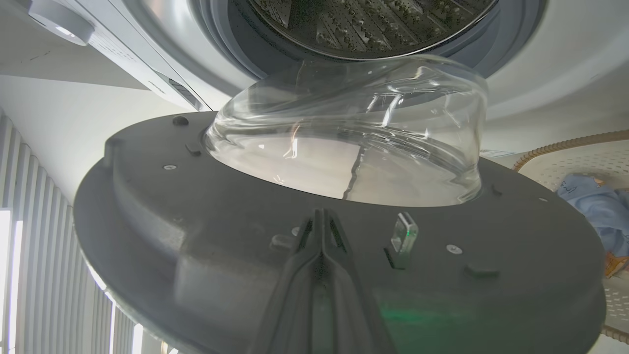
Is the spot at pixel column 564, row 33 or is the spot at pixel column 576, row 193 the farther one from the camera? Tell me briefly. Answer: The spot at pixel column 576, row 193 is the farther one.
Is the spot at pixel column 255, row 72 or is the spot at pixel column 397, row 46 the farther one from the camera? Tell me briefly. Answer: The spot at pixel column 397, row 46 is the farther one.
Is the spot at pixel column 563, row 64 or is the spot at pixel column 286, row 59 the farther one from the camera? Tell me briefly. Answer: The spot at pixel column 286, row 59 is the farther one.
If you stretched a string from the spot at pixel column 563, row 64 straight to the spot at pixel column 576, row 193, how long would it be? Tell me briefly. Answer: About 26.6 cm, straight-line.
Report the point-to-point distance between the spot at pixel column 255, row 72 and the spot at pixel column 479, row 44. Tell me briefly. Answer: My estimate is 26.8 cm.
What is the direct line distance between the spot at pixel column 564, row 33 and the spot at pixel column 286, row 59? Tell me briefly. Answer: Roughly 31.4 cm.
